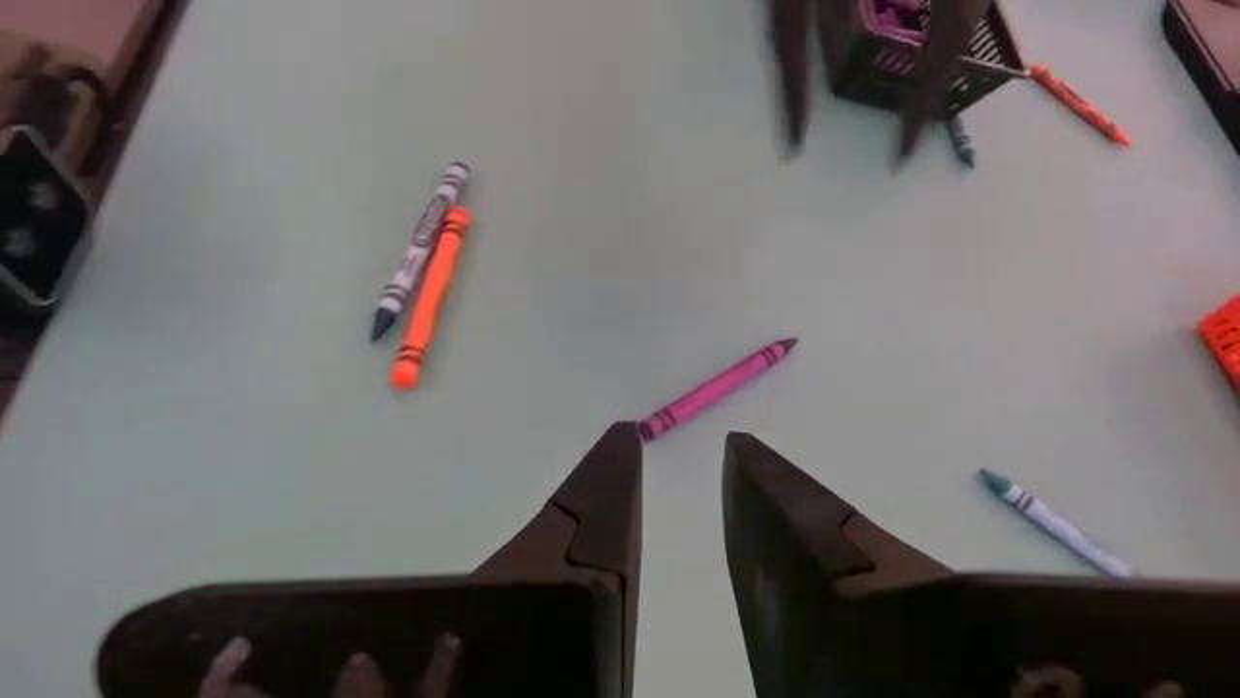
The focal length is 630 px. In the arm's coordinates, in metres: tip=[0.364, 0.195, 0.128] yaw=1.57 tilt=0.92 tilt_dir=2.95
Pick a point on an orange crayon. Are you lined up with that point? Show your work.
Orange crayon: pixel (407, 369)
Where the gripper would land if it went straight down: (571, 589)
Error right in the picture ≈ -0.065 m
Error up in the picture ≈ 0.070 m
Picture right, in the arm's axes = (cos(yaw), sin(yaw)) = (cos(1.57), sin(1.57)) = (0.001, 1.000)
Picture up, in the arm's axes = (-sin(yaw), cos(yaw)) = (-1.000, 0.001)
Move = error right × picture right + error up × picture up = -0.065 × (0.001, 1.000) + 0.070 × (-1.000, 0.001) = (-0.070, -0.065) m
New position = tip + move = (0.364, 0.195) + (-0.070, -0.065) = (0.294, 0.130) m
Distance to move = √((-0.070)² + (-0.065)²) = 0.096 m
Lined up (within 0.02 m)? 0.096 ≥ 0.02, so no
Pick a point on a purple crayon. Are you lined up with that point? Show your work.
Purple crayon: pixel (750, 367)
Where the gripper would land if it went straight down: (571, 589)
Error right in the picture ≈ 0.073 m
Error up in the picture ≈ 0.094 m
Picture right, in the arm's axes = (cos(yaw), sin(yaw)) = (cos(1.57), sin(1.57)) = (0.001, 1.000)
Picture up, in the arm's axes = (-sin(yaw), cos(yaw)) = (-1.000, 0.001)
Move = error right × picture right + error up × picture up = 0.073 × (0.001, 1.000) + 0.094 × (-1.000, 0.001) = (-0.094, 0.073) m
New position = tip + move = (0.364, 0.195) + (-0.094, 0.073) = (0.270, 0.268) m
Distance to move = √((-0.094)² + 0.073²) = 0.119 m
Lined up (within 0.02 m)? 0.119 ≥ 0.02, so no
